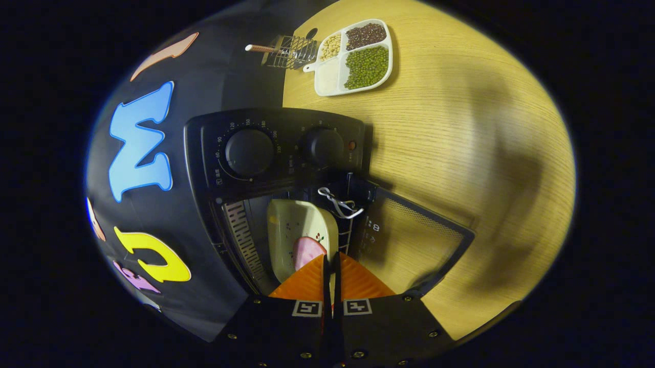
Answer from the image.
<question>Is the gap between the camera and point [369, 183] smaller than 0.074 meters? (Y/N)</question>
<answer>N.</answer>
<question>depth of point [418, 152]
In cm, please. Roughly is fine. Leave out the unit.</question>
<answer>15</answer>
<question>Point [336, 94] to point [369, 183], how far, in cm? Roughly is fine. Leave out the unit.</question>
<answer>15</answer>
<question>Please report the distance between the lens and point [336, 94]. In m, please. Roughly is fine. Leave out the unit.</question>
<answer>0.19</answer>
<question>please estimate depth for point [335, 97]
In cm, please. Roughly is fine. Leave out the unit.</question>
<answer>22</answer>
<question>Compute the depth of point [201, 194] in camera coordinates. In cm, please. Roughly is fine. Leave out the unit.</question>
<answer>9</answer>
